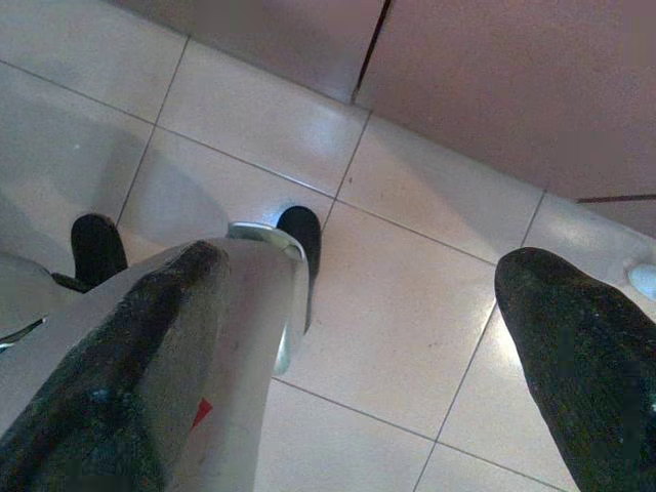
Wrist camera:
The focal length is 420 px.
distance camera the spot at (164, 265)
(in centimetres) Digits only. 8.6
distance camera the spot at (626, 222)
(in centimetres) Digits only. 58.4
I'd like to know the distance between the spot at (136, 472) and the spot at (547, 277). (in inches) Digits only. 3.2
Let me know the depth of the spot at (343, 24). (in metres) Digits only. 0.333
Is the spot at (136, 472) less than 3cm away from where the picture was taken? no
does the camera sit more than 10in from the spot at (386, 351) yes
